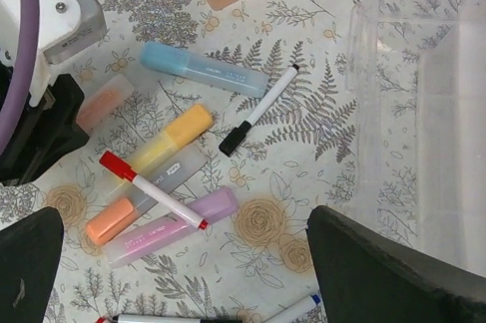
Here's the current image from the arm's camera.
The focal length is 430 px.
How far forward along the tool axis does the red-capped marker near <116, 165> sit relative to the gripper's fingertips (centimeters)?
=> 14.7 cm.
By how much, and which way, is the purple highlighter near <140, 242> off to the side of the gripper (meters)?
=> Left by 0.037 m.
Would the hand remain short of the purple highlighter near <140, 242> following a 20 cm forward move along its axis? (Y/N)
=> N.
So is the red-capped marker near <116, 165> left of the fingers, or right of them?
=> Left.
